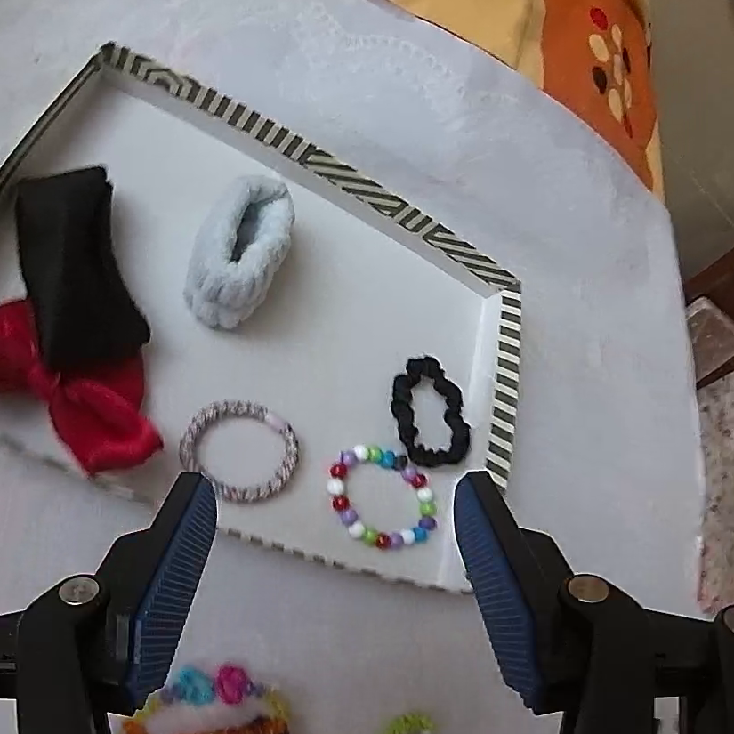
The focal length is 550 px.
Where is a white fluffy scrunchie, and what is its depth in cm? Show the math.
Location: (245, 237)
Edges: (199, 230), (275, 269)
Size in pixels = √((275 - 199)² + (269 - 230)²) = 85 px
Actual size ≈ 4.3 cm
Distance = focal length × actual size / size in pixels = 550 × 4.3 / 85 = 27.8 cm
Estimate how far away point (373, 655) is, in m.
0.281
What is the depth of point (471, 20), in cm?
40.2
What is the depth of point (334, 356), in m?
0.328
